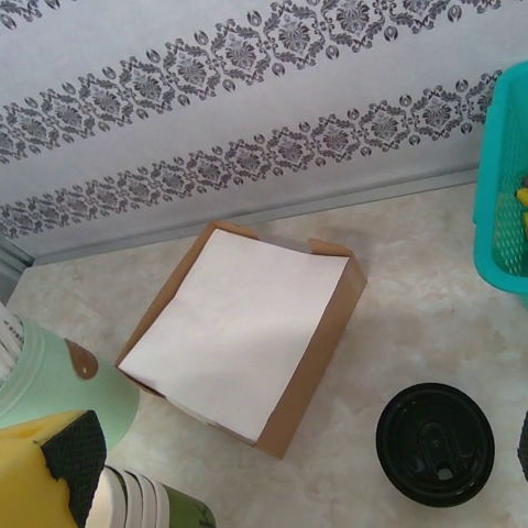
(1) Is it the teal basket or the brown box that's closer to the camera?
Options: the brown box | the teal basket
Solution: the teal basket
(2) How wide should I open the fingers to get around the black-lidded cup?
Options: 186 mm | 89 mm
Solution: 89 mm
(3) Kindly provide the distance between the black-lidded cup @ (x=433, y=443) and the teal basket @ (x=486, y=198).
Options: 21 mm | 45 mm | 204 mm | 95 mm
Solution: 204 mm
